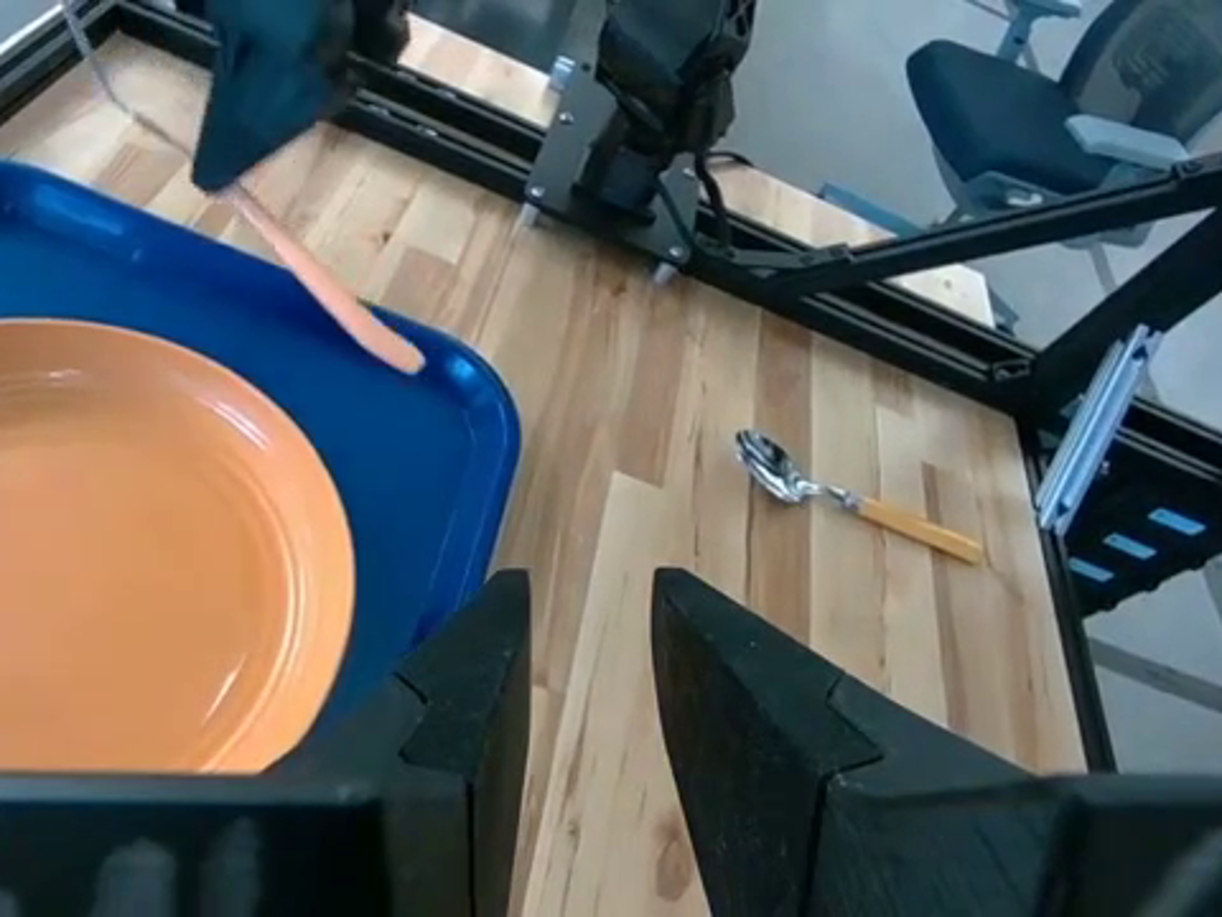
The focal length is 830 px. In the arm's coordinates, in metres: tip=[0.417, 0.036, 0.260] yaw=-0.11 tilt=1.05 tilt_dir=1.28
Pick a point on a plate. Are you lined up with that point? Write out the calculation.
Plate: pixel (29, 561)
Spot straight below the gripper: below the picture
Offset right in the picture ≈ -0.152 m
Offset up in the picture ≈ 0.130 m
Picture right, in the arm's axes = (cos(yaw), sin(yaw)) = (cos(-0.11), sin(-0.11)) = (0.994, -0.110)
Picture up, in the arm's axes = (-sin(yaw), cos(yaw)) = (0.110, 0.994)
Move = offset right * picture right + offset up * picture up = -0.152 * (0.994, -0.110) + 0.130 * (0.110, 0.994) = (-0.137, 0.146) m
Goal = tip + move = (0.417, 0.036) + (-0.137, 0.146) = (0.280, 0.182) m
Distance to move = sqrt((-0.137)^2 + 0.146^2) = 0.200 m
Lined up (within 0.02 m)? 0.200 >= 0.02, so no
